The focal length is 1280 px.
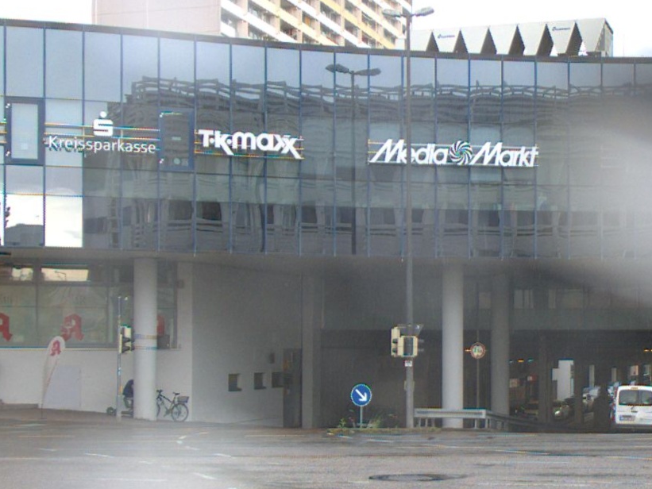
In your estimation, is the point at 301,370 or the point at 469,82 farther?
the point at 301,370

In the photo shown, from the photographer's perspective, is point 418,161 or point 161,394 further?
point 161,394

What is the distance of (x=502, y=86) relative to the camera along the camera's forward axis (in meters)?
45.8

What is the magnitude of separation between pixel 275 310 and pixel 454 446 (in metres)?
30.7

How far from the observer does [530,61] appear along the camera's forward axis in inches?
1807

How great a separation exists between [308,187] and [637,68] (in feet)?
41.2

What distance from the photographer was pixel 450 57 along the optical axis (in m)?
45.8

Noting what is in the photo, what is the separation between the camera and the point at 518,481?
16.7 metres

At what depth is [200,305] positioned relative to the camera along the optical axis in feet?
161

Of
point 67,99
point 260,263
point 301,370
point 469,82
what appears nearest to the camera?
point 67,99

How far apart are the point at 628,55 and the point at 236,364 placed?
62.9 ft

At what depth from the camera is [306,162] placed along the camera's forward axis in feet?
147

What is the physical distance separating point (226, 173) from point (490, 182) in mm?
9351

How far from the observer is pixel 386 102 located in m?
45.3

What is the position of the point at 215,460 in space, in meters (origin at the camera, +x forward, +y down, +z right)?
(22.36, 3.57, -1.91)

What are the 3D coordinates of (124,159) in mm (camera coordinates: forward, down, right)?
(43096, -2620, -6562)

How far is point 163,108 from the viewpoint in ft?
143

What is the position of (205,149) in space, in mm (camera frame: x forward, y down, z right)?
(43898, -3017, -3998)

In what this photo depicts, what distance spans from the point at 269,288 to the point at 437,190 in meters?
12.1

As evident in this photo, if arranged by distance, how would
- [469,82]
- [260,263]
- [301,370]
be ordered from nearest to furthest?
[469,82] → [260,263] → [301,370]

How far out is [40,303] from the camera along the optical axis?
47.2 meters

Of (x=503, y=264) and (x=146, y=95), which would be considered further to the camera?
(x=503, y=264)

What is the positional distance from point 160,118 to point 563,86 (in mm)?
14313
